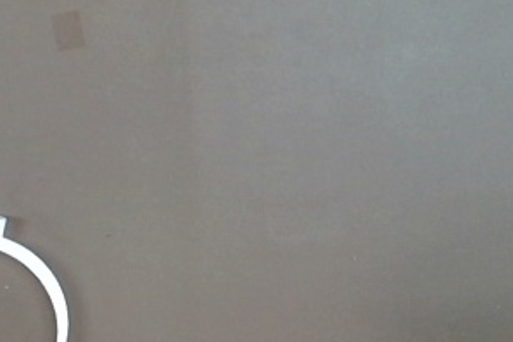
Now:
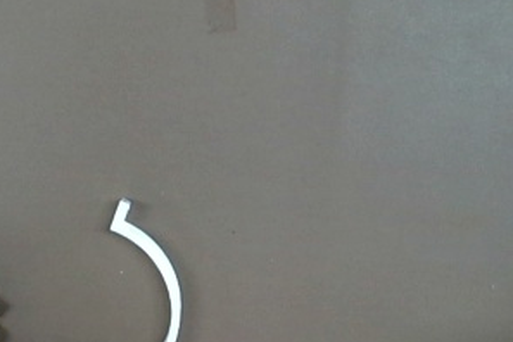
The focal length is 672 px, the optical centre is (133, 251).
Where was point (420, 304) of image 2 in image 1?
[291, 283]
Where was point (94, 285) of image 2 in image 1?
out of view
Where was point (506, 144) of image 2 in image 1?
[346, 125]
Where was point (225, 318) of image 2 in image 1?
[111, 319]
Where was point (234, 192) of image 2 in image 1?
[103, 198]
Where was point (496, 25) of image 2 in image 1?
[320, 18]
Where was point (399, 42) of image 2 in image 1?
[236, 42]
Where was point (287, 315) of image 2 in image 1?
[169, 308]
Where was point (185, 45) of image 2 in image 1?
[38, 64]
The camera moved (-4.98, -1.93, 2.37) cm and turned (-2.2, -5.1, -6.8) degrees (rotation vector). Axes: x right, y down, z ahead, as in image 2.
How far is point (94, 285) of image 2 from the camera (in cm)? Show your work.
Same point in image 1: out of view, so can't triangulate
Estimated depth ~ 57.1 cm
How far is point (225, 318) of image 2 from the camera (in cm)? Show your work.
Same point in image 1: (111, 319)
Lens distortion: small
With the camera's turn undone = (111, 319) rotated by (2.2, 5.1, 6.8) degrees = (164, 294)
Disparity in x = 164 - 225 = -61 px
Pixels from centre = 164 - 133 = 31 px
Depth = (focal length * move right - pixels from centre * move ahead) / disparity = (672 * (-4.98) - 31 * 2.37) / (-61) = (-3346.56 - 73.47) / (-61) = -3420.03 / (-61) = 56.1 cm
